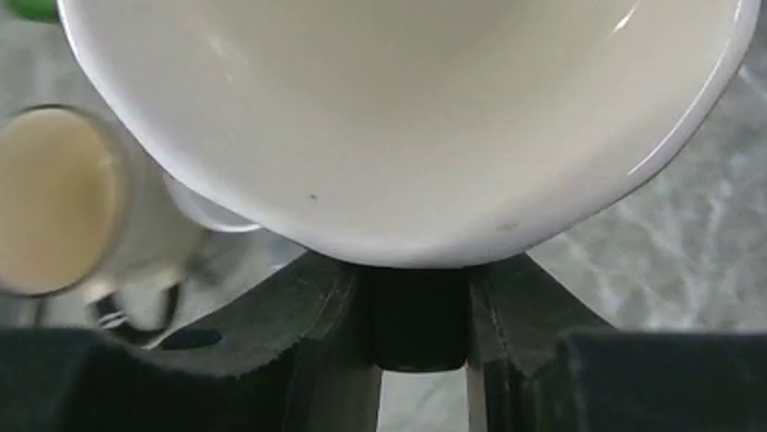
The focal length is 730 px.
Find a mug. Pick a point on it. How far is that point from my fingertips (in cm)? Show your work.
Where the fingertips would meet: pixel (425, 207), depth: about 14.9 cm
Mug: pixel (63, 204), depth: about 34.5 cm
Forward = object depth - fingertip depth = 34.5 - 14.9 = 19.6 cm
Right of the fingertips: about -17.9 cm
Down from the fingertips: about 2.4 cm
Total distance = sqrt(forward^2 + right^2 + down^2) = sqrt(19.6^2 + (-17.9)^2 + 2.4^2) = 26.7 cm
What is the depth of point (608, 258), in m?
0.366
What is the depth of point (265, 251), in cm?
39.8
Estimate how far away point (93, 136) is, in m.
0.334
